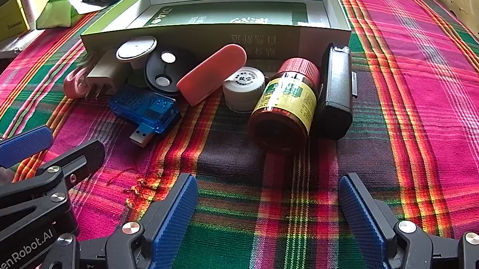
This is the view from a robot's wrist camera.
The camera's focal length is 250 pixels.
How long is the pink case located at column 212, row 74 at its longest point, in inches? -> About 1.9 inches, I think.
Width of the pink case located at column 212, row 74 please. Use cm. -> About 1.9 centimetres, judging by the image.
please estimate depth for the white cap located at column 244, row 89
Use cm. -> Its depth is about 14.8 centimetres.
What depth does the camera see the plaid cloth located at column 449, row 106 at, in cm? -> 16.2 centimetres from the camera.
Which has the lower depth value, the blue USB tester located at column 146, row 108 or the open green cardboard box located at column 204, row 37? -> That would be the blue USB tester.
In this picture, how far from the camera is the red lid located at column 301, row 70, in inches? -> It's roughly 5.7 inches from the lens.
